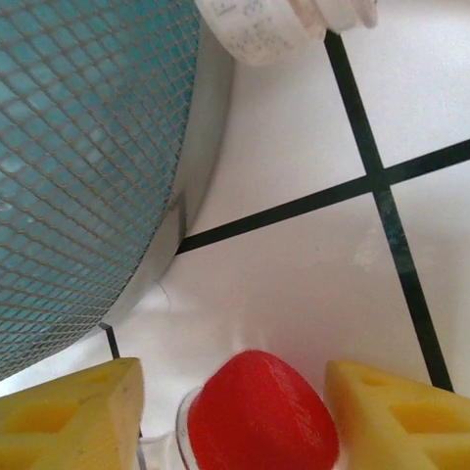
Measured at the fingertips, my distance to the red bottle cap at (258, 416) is 0.016 meters.
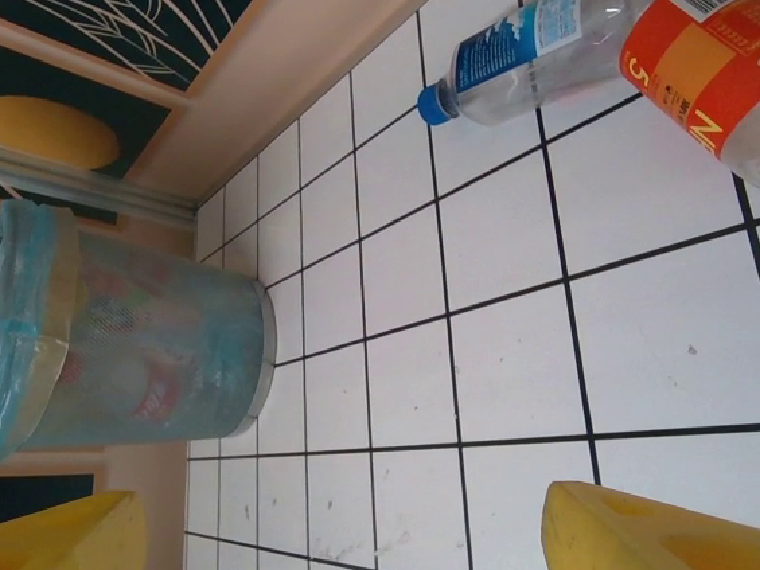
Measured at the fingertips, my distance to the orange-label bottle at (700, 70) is 0.268 meters.
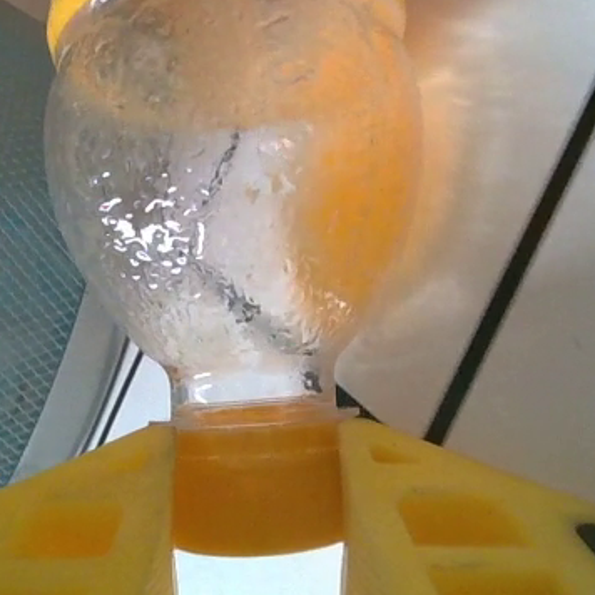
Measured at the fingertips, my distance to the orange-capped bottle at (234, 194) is 0.040 meters.
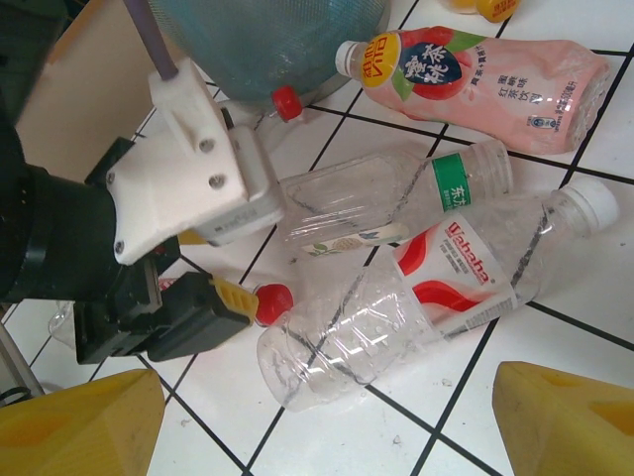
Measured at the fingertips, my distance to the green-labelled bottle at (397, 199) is 0.221 meters.
